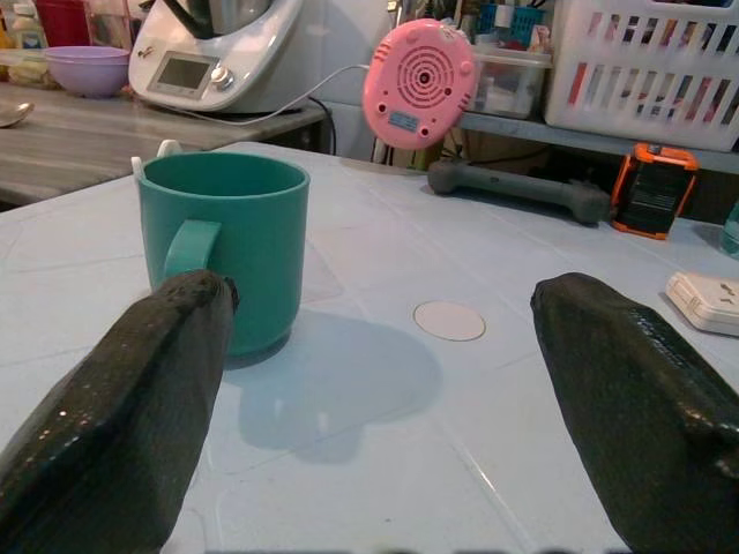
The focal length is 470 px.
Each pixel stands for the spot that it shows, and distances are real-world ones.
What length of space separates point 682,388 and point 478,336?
24.3cm

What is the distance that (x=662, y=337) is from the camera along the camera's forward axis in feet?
0.227

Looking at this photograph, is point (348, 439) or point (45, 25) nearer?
point (348, 439)

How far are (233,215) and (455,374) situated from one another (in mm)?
148

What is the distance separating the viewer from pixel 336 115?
1005 millimetres

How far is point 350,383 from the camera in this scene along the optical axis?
247 millimetres

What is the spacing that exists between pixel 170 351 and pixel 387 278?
0.292m

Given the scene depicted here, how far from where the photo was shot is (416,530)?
0.179 metres

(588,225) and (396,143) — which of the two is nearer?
(588,225)

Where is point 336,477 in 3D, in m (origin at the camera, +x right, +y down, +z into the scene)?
(-0.013, 0.086, 0.195)

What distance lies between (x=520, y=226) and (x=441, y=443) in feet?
1.050

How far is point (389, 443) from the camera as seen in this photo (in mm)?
214

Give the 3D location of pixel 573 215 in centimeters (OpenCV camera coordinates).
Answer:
(22.4, -6.1, 51.0)

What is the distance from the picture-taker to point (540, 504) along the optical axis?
196 millimetres

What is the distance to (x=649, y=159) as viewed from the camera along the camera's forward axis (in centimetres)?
47.3

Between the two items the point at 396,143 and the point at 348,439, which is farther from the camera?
the point at 396,143

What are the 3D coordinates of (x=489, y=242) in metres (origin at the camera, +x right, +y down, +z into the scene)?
(0.113, -0.027, 0.440)

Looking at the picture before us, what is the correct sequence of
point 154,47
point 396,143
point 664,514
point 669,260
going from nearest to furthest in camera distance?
point 664,514 → point 669,260 → point 396,143 → point 154,47

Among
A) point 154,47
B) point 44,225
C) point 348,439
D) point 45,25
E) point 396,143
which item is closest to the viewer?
point 348,439

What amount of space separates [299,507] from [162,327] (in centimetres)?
13.9

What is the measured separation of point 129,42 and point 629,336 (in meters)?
1.127

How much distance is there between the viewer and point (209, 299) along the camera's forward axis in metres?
0.082

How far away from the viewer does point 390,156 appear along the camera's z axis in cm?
68.6
